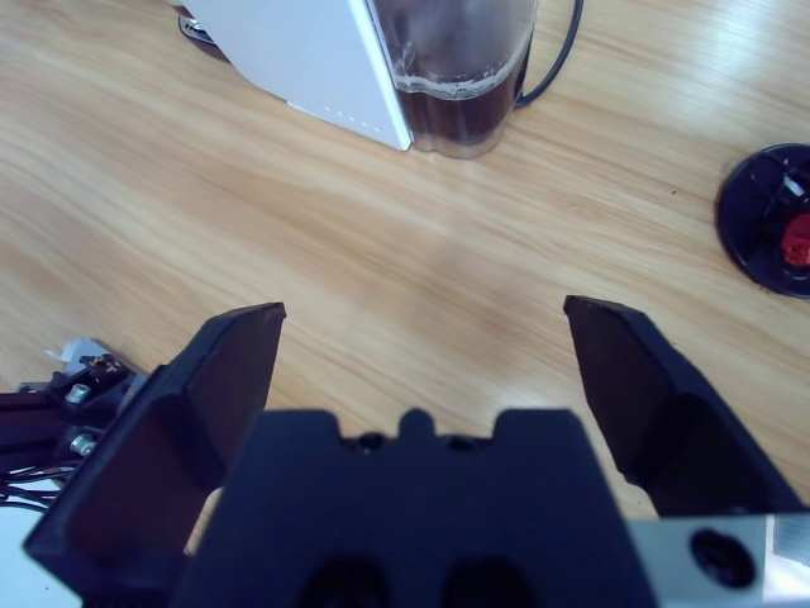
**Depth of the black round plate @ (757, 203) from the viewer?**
25.2 centimetres

